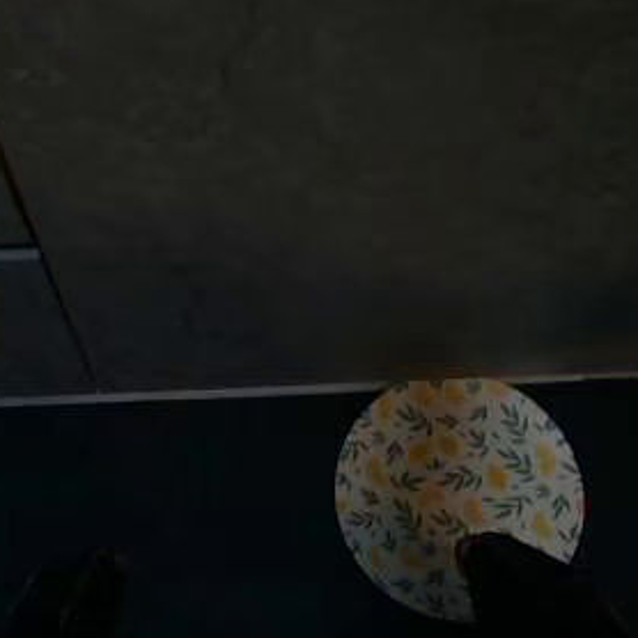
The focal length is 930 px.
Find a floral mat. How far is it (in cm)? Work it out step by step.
Pixel: (460, 494)
Edges: (348, 548), (560, 429)
Size in the image = sqrt((560 - 348)**2 + (548 - 429)**2) = 243 px
Actual size ~ 19.1 cm
Distance from the camera = focal length * actual size / size in the image = 930 * 19.1 / 243 = 73.1 cm
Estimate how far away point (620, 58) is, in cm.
28.0
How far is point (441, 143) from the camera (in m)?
0.324
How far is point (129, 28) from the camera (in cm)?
25.4
